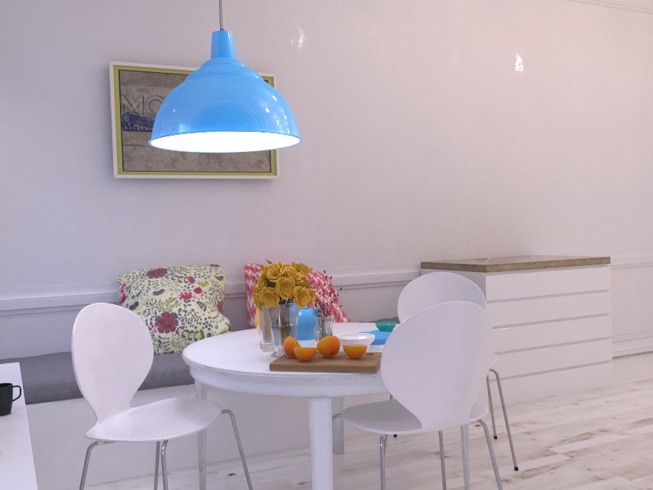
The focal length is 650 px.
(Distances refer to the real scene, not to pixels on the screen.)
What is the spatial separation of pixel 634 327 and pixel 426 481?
135 inches

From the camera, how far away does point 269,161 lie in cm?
391

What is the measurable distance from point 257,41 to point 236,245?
4.05ft

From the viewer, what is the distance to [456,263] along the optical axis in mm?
4106

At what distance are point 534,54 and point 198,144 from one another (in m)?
3.26

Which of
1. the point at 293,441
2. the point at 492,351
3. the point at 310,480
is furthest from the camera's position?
the point at 293,441

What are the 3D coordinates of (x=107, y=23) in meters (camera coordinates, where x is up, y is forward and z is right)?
(1.21, 3.55, -1.20)

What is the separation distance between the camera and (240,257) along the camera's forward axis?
12.8 ft

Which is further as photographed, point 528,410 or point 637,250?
point 637,250

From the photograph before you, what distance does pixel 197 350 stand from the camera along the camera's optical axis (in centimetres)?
250

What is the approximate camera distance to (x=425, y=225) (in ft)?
14.8

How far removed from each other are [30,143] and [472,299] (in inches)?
95.1

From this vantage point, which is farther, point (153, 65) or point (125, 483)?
point (153, 65)

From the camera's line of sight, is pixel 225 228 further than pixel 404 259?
No

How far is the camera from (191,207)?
3.77 meters

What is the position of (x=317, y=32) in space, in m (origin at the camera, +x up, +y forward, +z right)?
(1.33, 4.13, -0.06)

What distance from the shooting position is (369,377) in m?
2.04

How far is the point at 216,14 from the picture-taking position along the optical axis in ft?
12.6

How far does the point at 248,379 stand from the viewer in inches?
83.2

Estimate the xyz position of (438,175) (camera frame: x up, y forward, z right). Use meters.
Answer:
(0.48, 4.55, 0.77)

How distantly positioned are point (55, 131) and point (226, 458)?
1.91 metres

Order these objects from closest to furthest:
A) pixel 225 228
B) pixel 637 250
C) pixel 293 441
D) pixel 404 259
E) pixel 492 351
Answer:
pixel 492 351 → pixel 293 441 → pixel 225 228 → pixel 404 259 → pixel 637 250

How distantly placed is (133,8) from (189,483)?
2.53 meters
